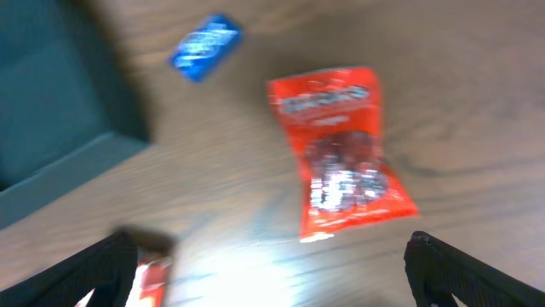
[request] Give me the depth of the red snack bag located at column 341, row 153.
[reply] 10.3 in
[request] Give me the depth of the blue packet located at column 205, row 46.
[reply] 11.8 in
[request] Give me the depth of the container located at column 51, row 128.
[reply] 12.7 in
[request] What move in the plane at right angles to the fingers makes the tool tip face the blue packet located at column 205, row 46 head-on?
[reply] left by 2.8 in, then up by 2.0 in
[request] In this wrist-cam shot, is the container located at column 51, row 128 on the left or the right side of the fingers?
[reply] left
